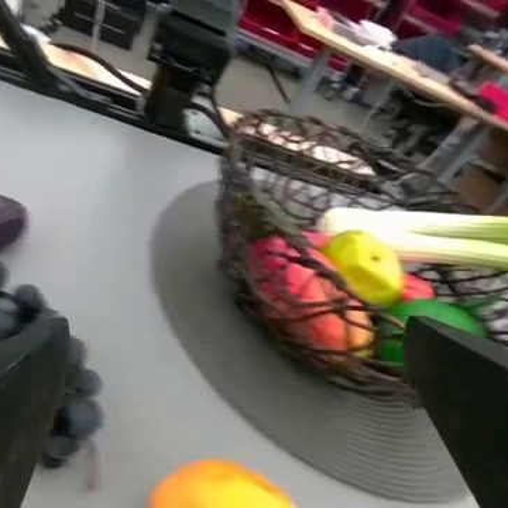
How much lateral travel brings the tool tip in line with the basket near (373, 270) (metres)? right: 0.133 m
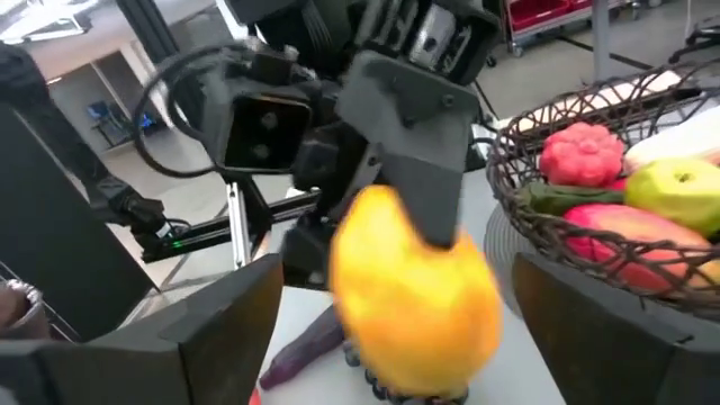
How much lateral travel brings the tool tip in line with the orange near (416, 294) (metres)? right: 0.007 m
